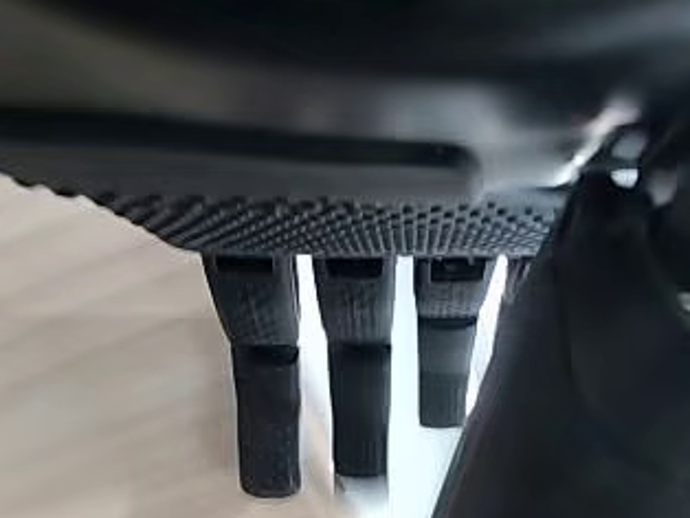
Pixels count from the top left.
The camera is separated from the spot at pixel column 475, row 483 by 5.9 cm.
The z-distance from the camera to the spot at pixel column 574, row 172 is 5.9 cm.
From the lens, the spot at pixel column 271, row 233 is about 7.8 cm away.
